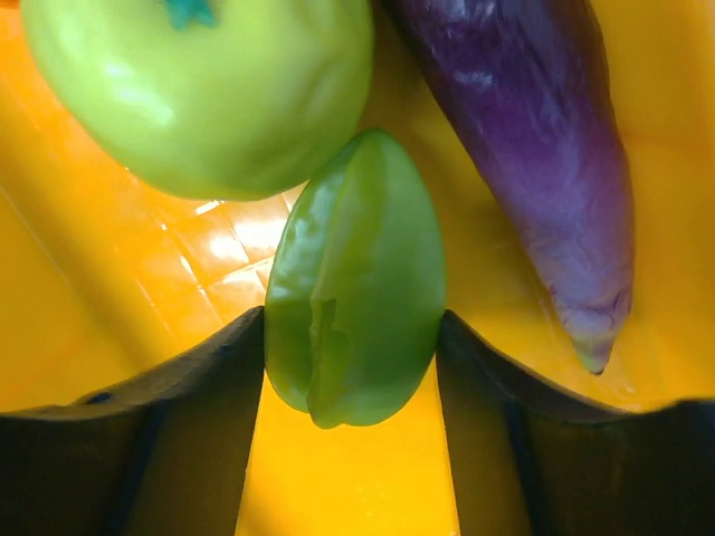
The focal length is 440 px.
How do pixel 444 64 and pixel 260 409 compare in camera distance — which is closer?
pixel 444 64

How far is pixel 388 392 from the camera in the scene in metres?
0.130

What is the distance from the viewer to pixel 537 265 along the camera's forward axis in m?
0.132

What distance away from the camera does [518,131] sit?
0.357ft

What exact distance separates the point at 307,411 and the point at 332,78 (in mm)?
96

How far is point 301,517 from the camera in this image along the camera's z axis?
0.231 meters

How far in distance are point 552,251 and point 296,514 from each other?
0.637ft

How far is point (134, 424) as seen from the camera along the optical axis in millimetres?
65

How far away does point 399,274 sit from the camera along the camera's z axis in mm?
118

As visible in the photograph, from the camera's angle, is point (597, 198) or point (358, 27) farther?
point (597, 198)

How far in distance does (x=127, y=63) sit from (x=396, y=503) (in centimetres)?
21.8

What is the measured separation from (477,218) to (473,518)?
98 mm

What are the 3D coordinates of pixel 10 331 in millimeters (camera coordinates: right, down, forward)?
(-134, 25, 164)

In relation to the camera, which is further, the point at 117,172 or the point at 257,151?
the point at 117,172

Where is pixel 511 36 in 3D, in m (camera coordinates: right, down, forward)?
(0.033, -0.052, 0.099)

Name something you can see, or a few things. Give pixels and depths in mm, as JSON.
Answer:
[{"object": "ridged green fruit", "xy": [358, 290], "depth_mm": 116}]

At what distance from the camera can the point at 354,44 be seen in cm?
9.1

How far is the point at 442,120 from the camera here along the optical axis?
14.7 cm
